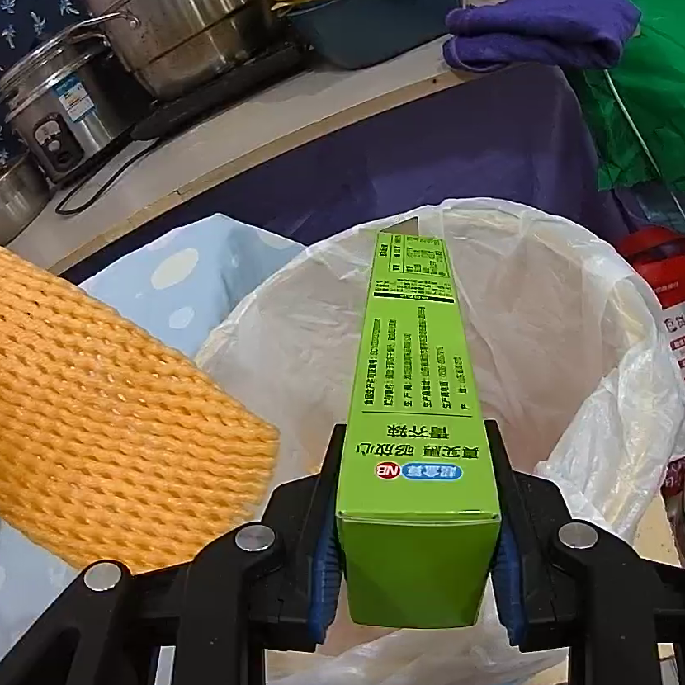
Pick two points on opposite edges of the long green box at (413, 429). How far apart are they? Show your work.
Actual span ≈ 2.7 cm
Opposite edges: (346, 429), (484, 429)
Apparent span = 484 - 346 = 138 px
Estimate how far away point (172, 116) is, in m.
0.617
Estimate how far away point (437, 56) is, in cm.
48.0
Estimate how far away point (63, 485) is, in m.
0.110
